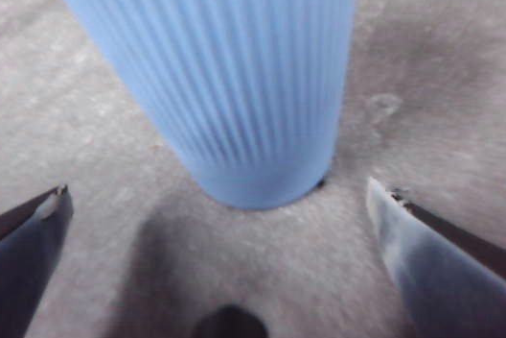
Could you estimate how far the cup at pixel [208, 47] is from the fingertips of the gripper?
My estimate: 6.0 centimetres.
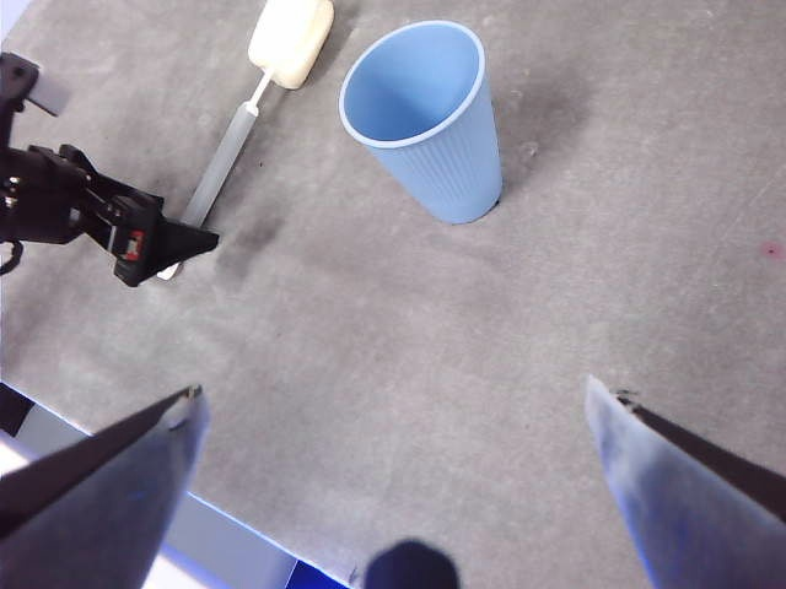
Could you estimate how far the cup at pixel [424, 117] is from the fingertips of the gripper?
My estimate: 27.2 centimetres.
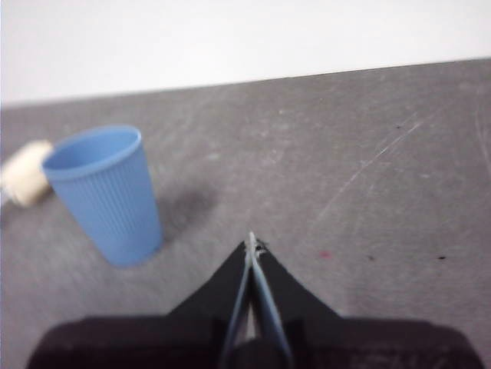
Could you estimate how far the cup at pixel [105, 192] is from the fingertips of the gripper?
My estimate: 18.1 centimetres.
